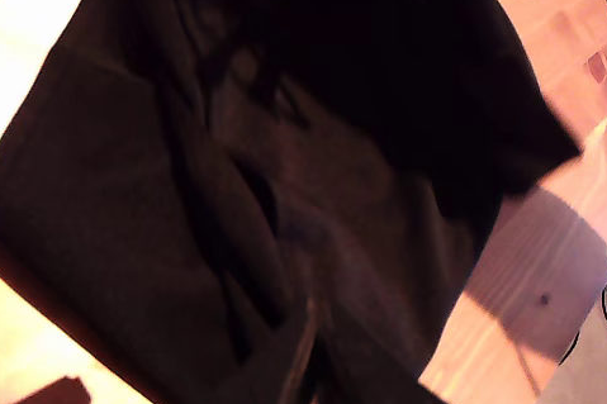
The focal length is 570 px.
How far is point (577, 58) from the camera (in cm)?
46.4
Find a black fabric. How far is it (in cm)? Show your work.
Location: (266, 117)
Edge pixels: (80, 3), (465, 277)
Apparent span = √((465 − 80)² + (277 − 3)²) = 473 px
Physical span ≈ 21.8 cm
Depth = focal length × physical span / apparent span = 570 × 21.8 / 473 = 26.3 cm
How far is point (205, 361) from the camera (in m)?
0.21
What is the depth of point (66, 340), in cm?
19.6
